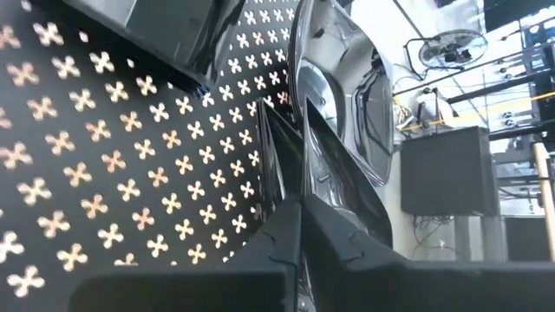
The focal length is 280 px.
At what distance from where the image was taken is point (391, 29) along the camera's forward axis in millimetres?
2521

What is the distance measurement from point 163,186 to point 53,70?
0.051 m

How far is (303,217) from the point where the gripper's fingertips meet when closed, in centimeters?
2.2

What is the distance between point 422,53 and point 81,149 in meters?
3.232

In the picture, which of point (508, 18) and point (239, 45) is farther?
point (508, 18)

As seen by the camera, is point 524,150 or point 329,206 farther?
point 524,150

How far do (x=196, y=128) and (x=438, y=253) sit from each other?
8.331ft

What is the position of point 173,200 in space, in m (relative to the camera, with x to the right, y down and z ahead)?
(-0.039, 0.016, 0.108)

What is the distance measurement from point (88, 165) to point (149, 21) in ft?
0.194

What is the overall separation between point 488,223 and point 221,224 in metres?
2.395

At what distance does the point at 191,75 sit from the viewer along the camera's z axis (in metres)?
0.105

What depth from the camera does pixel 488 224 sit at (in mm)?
1933

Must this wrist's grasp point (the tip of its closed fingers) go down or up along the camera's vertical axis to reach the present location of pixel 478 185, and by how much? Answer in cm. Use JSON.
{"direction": "down", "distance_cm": 15.1}

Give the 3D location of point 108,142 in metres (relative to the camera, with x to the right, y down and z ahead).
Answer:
(-0.057, -0.006, 0.096)

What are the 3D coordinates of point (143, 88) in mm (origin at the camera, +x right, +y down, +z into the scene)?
(-50, -27, 107)

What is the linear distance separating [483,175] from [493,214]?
260mm

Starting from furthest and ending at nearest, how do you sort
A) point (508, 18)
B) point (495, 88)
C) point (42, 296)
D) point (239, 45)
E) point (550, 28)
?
1. point (508, 18)
2. point (550, 28)
3. point (495, 88)
4. point (239, 45)
5. point (42, 296)

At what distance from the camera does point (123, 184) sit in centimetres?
9.7

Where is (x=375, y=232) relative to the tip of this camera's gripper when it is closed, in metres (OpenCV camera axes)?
(0.036, 0.016, 0.021)

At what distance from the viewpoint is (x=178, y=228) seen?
0.107m

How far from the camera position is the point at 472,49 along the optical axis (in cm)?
254.3

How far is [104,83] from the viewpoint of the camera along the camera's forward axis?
0.321ft

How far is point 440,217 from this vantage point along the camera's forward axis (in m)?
2.187

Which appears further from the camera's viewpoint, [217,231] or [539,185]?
[539,185]

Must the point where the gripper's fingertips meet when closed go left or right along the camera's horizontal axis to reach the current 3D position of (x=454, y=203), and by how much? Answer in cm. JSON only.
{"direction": "right", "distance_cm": 121.9}

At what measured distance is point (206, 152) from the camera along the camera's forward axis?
0.395ft

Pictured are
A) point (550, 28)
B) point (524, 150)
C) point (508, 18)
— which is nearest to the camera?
point (524, 150)
